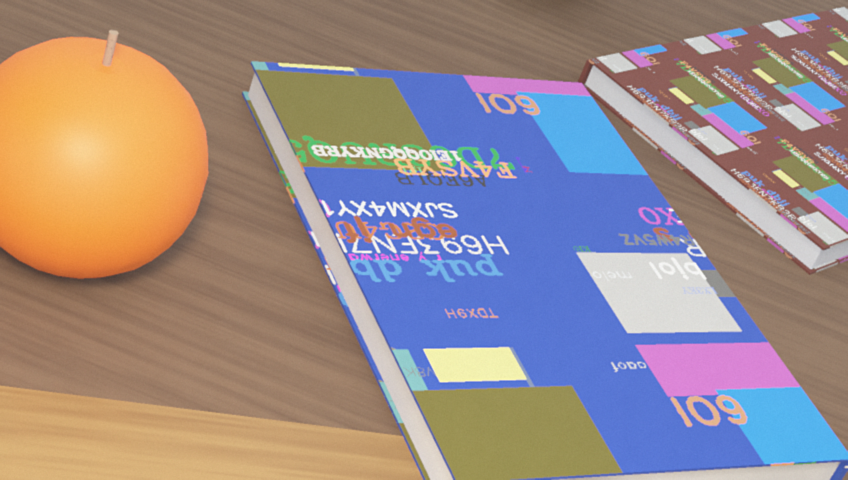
Is the point at (492, 434) nearer to the camera than the point at (773, 104), or the other way round?

The point at (492, 434)

The point at (198, 48) and the book at (750, 123): distance, in centimeters?

~21.8 centimetres

Checking: how far is the book at (750, 123) from my camera right now, in centimeters?

~65.7 centimetres

Depth comparison between the point at (389, 381) and the point at (520, 118): which is farther?

The point at (520, 118)

